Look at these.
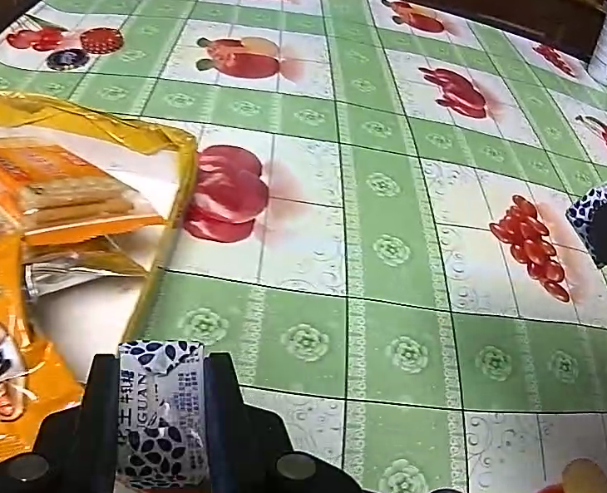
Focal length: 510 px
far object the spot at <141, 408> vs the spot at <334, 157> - The spot at <334, 157>.
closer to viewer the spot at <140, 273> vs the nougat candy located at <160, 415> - The nougat candy located at <160, 415>.
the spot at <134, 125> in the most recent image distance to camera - 27 cm.
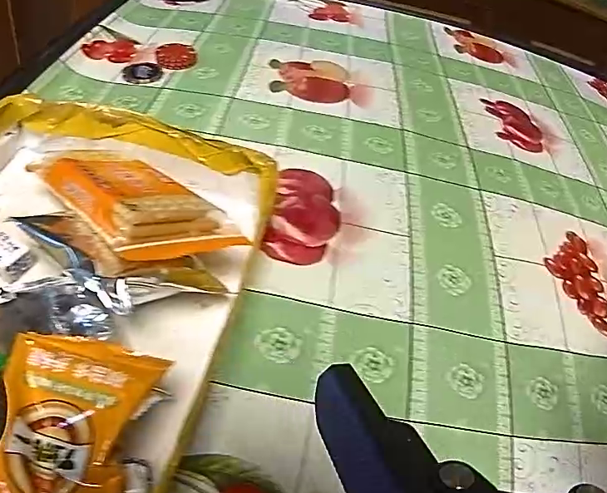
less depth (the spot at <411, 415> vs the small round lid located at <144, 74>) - The spot at <411, 415>.
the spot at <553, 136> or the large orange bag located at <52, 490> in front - The large orange bag located at <52, 490>.
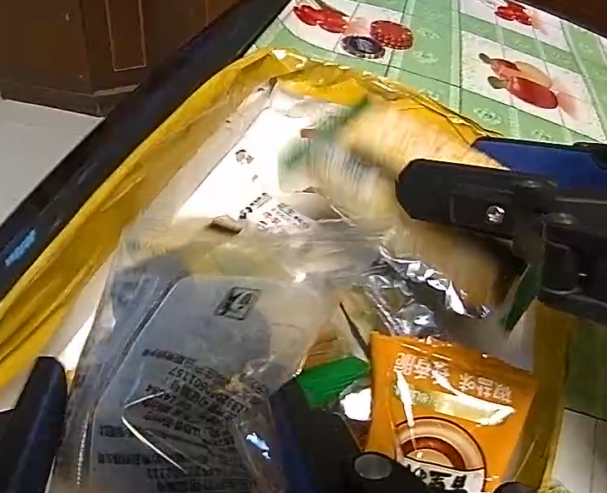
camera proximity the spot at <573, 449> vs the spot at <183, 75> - The spot at <573, 449>.
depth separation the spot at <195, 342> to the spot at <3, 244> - 12 cm.
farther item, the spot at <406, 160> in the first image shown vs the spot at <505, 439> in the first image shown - The spot at <406, 160> in the first image shown.
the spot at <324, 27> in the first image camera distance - 51 cm.
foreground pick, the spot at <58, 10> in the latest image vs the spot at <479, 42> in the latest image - The spot at <479, 42> in the latest image.
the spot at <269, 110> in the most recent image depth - 31 cm.
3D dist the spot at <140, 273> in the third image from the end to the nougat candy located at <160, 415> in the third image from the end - 13 cm.
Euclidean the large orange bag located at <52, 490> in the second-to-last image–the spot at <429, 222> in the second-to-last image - 27 cm.
